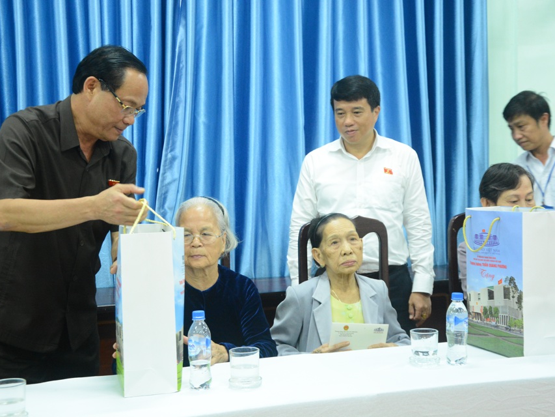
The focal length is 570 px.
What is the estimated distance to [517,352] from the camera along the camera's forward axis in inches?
56.7

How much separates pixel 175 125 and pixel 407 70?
4.76 feet

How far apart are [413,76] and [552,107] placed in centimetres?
94

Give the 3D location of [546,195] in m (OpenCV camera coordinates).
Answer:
(1.33, -0.06, 2.79)

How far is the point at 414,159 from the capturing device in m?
2.76

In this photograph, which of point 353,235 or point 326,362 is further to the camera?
point 353,235

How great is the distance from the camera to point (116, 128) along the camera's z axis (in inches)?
63.9

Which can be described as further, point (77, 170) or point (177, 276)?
point (77, 170)

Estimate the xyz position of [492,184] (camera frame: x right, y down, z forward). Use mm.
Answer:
(823, -91, 2169)

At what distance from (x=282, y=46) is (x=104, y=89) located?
5.91 ft

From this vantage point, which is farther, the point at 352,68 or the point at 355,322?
the point at 352,68

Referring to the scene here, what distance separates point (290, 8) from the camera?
10.5 ft

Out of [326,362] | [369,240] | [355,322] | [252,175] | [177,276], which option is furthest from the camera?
[252,175]

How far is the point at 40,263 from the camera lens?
5.24 ft

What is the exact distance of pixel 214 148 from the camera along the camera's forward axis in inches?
124

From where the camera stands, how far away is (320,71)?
324 cm

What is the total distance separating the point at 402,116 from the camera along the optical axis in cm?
333

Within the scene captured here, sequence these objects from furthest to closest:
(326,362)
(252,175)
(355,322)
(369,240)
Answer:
(252,175)
(369,240)
(355,322)
(326,362)

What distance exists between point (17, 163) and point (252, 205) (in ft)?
5.73

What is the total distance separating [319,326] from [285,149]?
4.78ft

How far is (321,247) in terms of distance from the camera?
2.13m

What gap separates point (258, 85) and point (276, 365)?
202cm

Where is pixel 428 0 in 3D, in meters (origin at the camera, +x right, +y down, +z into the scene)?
(0.91, -1.25, 3.42)
